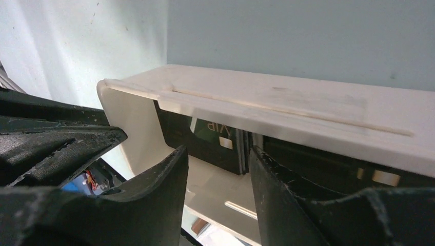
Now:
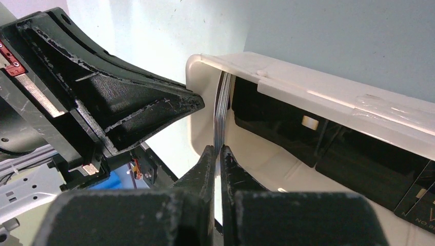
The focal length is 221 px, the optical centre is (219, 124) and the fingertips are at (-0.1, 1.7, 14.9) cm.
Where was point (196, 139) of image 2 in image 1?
[137, 164]
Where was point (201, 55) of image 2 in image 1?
[105, 81]
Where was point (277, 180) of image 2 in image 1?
[223, 193]
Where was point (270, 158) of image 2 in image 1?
[213, 175]
